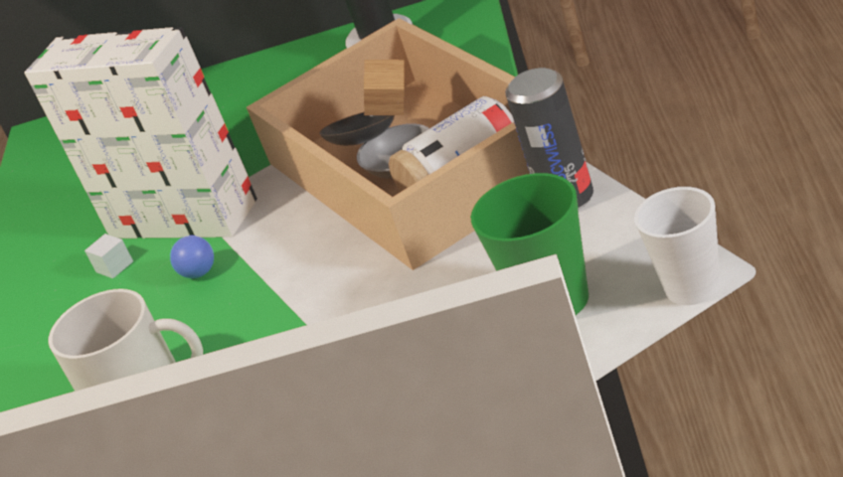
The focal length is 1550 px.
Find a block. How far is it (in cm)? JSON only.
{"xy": [108, 255], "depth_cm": 158.0}
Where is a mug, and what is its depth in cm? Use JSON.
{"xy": [104, 329], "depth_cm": 142.1}
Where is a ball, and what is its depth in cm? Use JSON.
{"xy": [192, 256], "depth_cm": 151.6}
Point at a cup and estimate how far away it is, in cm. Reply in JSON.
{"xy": [685, 251], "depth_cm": 125.0}
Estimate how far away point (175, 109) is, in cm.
149.6
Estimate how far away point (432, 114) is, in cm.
165.4
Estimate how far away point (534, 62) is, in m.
3.541
